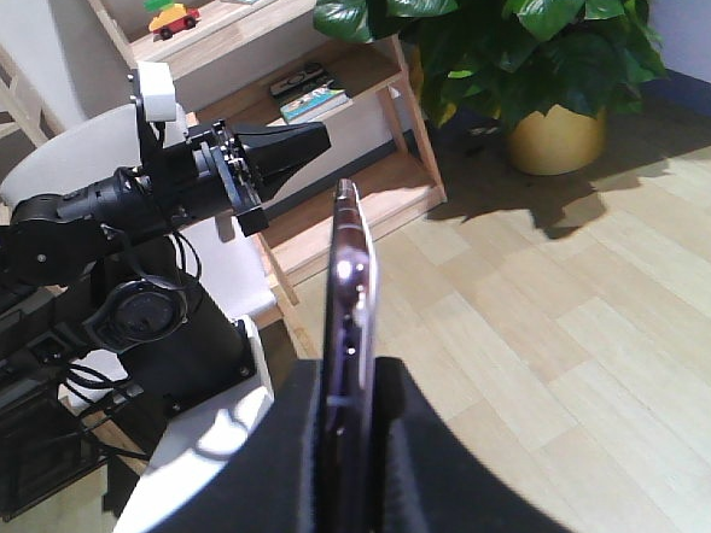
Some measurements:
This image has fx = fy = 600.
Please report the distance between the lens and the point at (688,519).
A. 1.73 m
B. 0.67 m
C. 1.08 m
C
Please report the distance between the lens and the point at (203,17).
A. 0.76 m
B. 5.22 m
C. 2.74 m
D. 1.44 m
D
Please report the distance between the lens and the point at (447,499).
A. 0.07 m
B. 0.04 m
A
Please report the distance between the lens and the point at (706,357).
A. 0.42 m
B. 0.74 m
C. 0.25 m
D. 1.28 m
D
